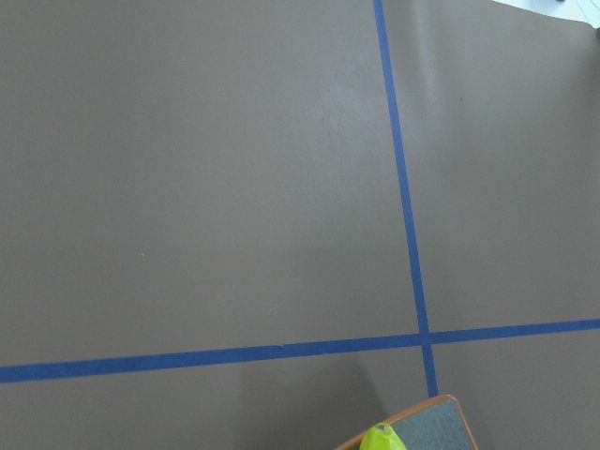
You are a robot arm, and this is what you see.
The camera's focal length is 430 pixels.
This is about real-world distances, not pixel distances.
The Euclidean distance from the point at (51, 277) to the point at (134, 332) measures 66mm.
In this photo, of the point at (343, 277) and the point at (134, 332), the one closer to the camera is the point at (134, 332).
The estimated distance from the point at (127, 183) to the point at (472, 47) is 412mm.
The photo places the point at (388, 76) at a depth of 446mm.
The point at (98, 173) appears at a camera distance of 321mm.
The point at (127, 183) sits 326mm from the camera.
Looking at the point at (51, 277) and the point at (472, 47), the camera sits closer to the point at (51, 277).
